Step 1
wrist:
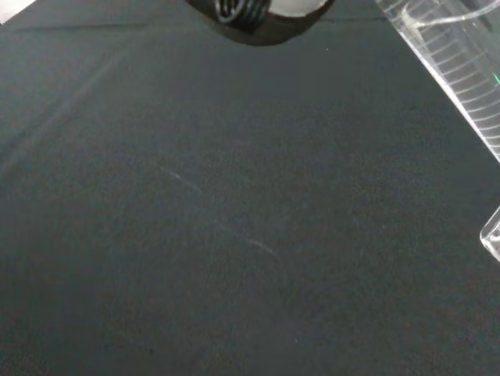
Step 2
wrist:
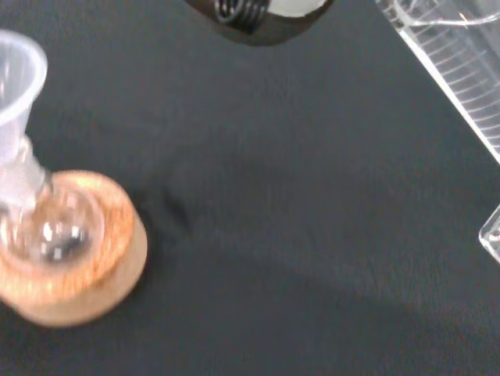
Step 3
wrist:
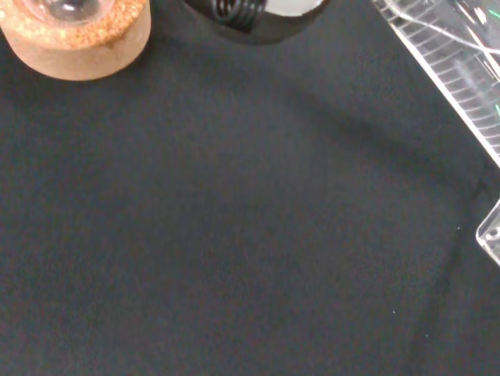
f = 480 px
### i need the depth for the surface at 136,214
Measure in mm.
239 mm

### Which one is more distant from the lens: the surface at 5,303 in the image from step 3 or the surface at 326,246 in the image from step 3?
the surface at 326,246 in the image from step 3

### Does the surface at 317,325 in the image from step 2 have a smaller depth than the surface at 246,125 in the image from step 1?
yes

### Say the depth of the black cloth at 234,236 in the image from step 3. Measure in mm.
244 mm

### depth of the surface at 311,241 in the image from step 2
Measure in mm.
268 mm

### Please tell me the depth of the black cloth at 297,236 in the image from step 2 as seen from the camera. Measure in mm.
270 mm

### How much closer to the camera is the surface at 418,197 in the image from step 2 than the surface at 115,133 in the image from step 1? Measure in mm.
104 mm

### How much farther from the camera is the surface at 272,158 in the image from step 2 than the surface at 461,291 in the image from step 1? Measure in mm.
76 mm

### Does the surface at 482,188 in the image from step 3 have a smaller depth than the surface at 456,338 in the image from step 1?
no

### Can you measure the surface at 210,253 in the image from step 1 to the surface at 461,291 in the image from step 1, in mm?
133 mm

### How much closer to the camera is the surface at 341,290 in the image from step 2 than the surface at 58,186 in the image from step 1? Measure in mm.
101 mm

